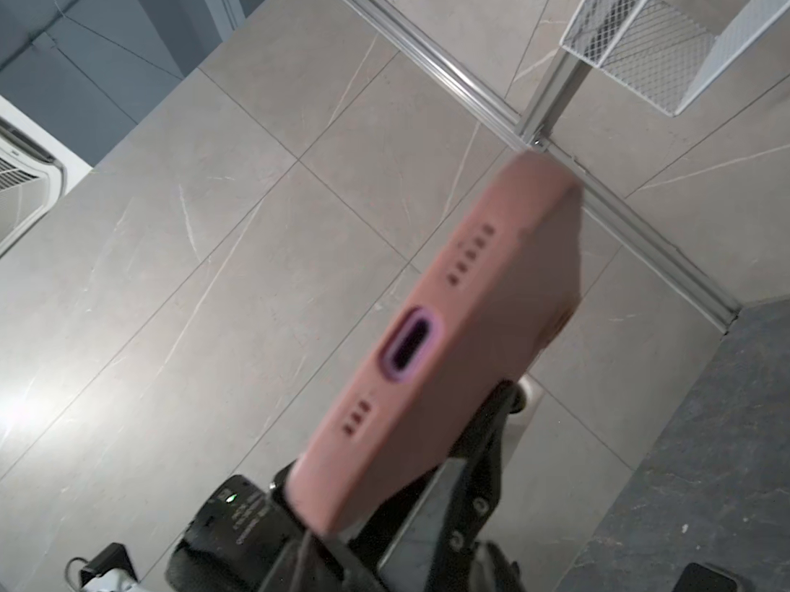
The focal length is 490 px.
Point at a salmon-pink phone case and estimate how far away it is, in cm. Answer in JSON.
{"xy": [497, 292], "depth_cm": 7.6}
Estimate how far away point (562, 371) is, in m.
0.777
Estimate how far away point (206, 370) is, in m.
0.760
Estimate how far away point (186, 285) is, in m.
0.783
